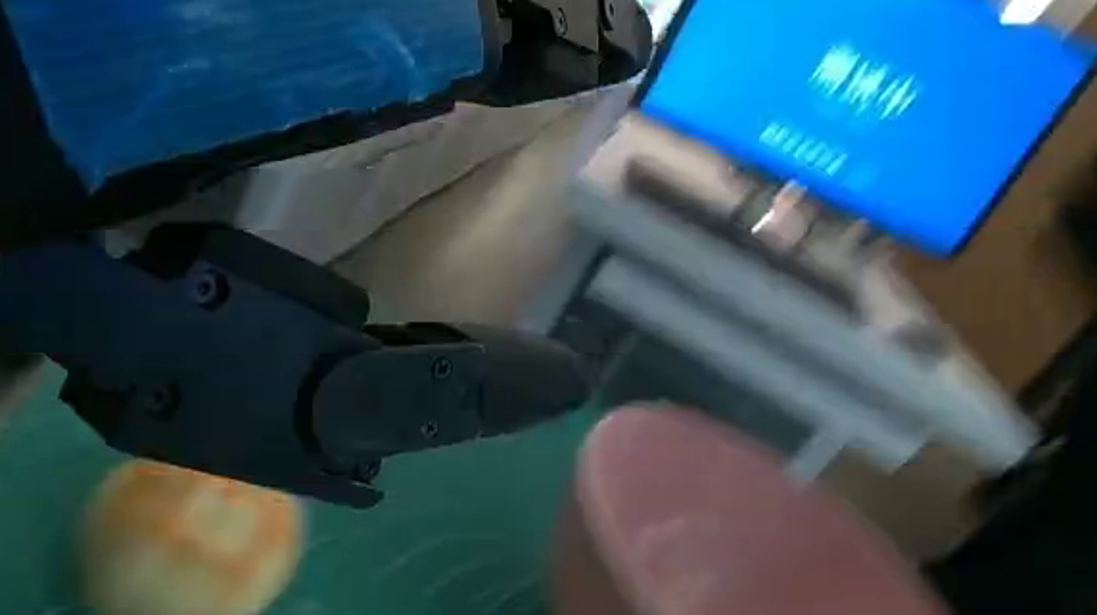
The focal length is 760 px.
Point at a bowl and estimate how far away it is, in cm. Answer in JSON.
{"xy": [754, 591], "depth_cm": 38.7}
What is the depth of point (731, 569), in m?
0.391
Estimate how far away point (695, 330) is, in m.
1.022
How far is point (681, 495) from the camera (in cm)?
39.1
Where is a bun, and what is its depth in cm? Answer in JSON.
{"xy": [190, 550], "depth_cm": 24.2}
